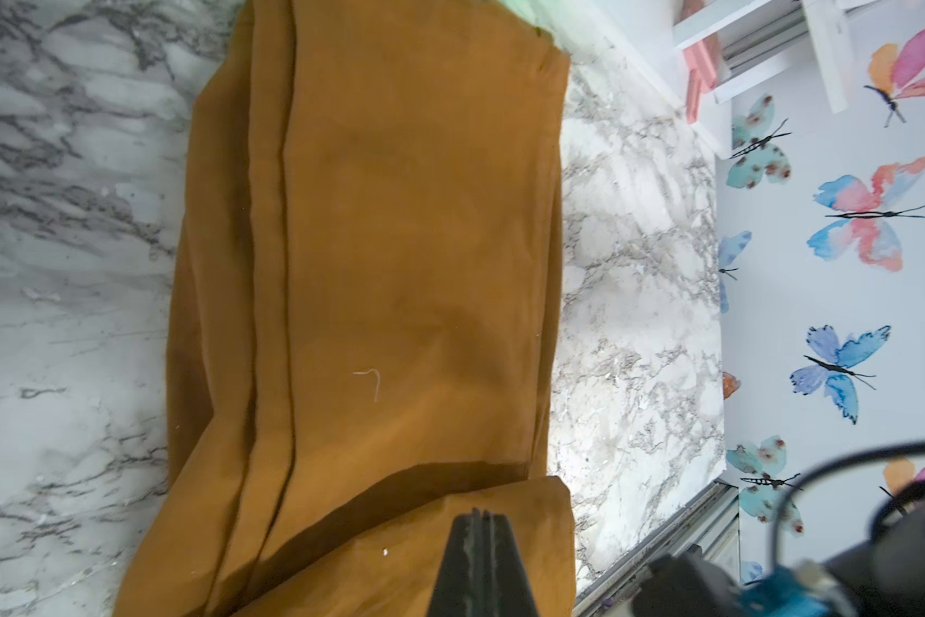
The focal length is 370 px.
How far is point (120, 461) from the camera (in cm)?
15.2
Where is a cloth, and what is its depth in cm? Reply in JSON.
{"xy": [366, 315], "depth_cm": 18.2}
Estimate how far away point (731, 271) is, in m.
0.685
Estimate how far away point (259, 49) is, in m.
0.163
